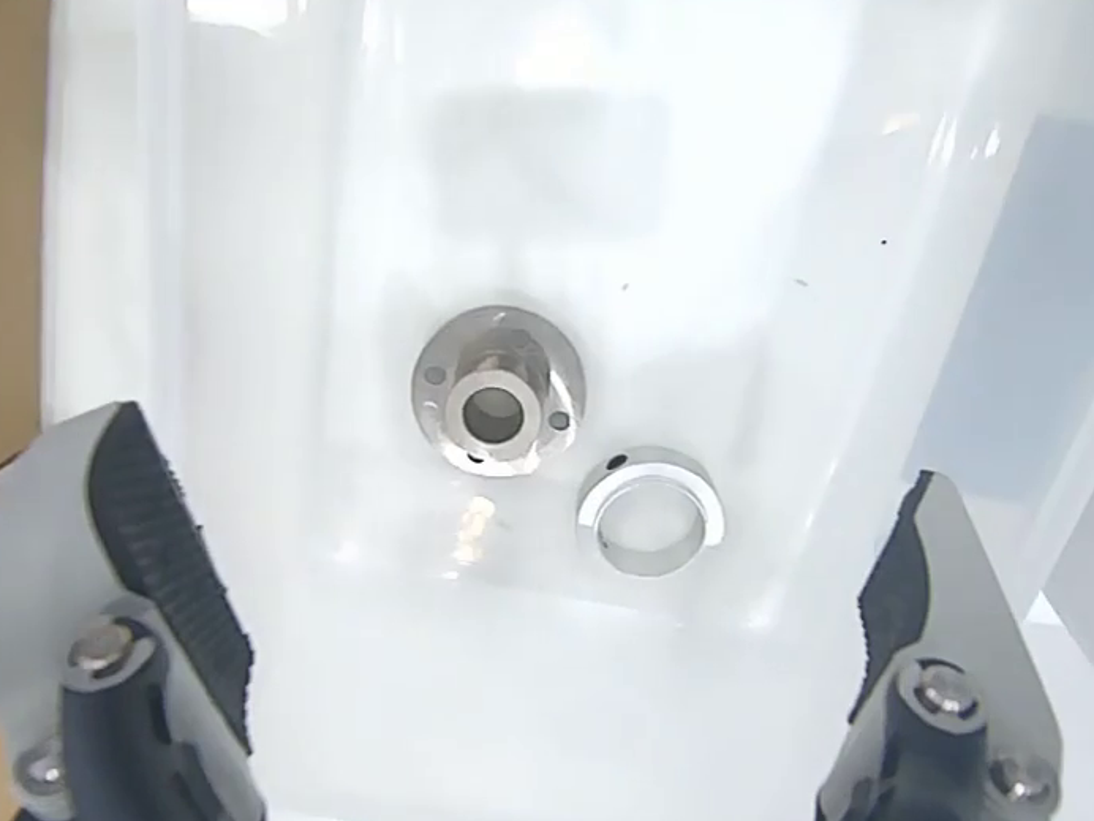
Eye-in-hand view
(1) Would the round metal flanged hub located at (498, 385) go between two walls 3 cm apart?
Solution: Nope.
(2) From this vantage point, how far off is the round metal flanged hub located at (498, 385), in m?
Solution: About 0.223 m.
